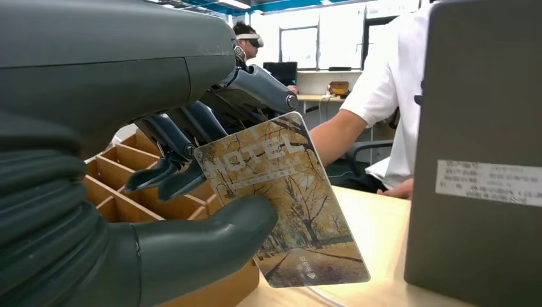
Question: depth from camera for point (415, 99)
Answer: Roughly 24.9 inches

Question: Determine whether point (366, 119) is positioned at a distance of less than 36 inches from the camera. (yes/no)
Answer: Yes

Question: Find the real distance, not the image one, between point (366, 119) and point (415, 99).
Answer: Roughly 4.8 inches

